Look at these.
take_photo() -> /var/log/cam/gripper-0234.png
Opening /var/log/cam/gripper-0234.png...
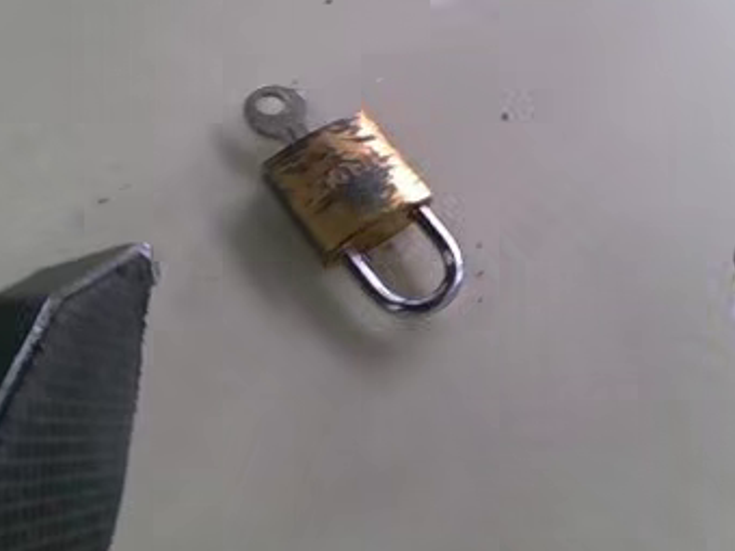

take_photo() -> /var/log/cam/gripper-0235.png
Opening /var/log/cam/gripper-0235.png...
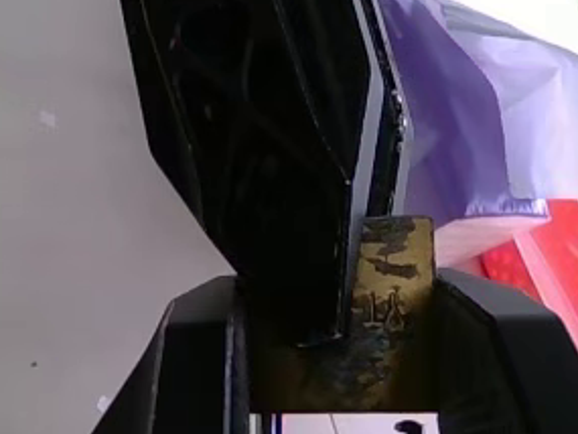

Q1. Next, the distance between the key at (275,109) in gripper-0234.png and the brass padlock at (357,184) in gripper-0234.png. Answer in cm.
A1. Looks like 3.1 cm.

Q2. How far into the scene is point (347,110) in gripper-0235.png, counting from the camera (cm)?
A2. Estimated at 8.9 cm.

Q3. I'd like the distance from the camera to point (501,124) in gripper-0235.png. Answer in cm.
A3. Approximately 29.6 cm.

